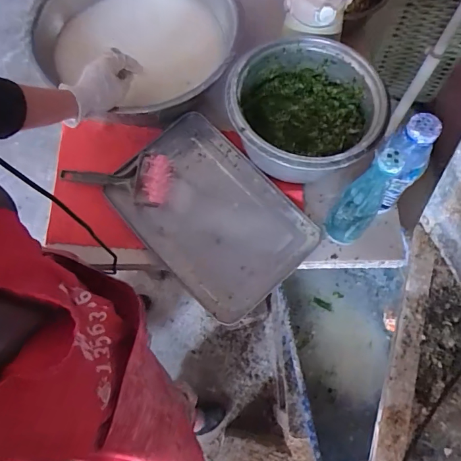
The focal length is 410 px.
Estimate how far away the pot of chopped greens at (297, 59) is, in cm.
69.1
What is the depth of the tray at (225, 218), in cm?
70.3
